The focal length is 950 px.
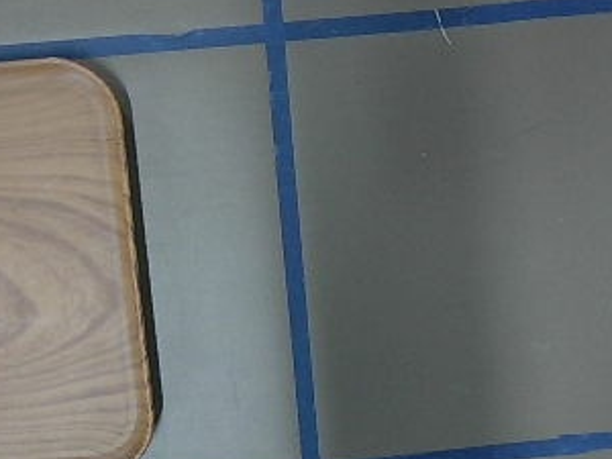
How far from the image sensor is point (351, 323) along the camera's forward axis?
51.8cm

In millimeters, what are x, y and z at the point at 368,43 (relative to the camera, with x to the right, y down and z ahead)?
(33, -98, 496)

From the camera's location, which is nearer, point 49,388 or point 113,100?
point 113,100

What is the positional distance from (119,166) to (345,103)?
0.405 feet

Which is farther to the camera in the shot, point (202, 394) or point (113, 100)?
point (202, 394)

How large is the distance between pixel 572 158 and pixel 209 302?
21.1 cm

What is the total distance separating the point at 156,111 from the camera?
49.5 cm

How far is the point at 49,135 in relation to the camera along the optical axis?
492mm

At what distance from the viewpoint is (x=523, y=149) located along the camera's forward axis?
508mm

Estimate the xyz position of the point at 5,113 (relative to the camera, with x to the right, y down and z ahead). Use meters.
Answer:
(-0.156, -0.060, 0.490)

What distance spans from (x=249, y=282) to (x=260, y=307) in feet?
0.048

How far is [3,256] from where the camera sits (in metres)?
0.500

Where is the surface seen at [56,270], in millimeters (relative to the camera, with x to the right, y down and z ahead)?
(-133, 22, 503)

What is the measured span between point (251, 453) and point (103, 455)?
8.1 cm

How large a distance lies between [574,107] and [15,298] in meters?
0.316

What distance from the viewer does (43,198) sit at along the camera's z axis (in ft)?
1.630

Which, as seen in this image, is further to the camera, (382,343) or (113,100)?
(382,343)

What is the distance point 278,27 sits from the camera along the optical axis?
493mm

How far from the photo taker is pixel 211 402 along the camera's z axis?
1.706 feet

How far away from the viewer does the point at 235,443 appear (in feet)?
1.720
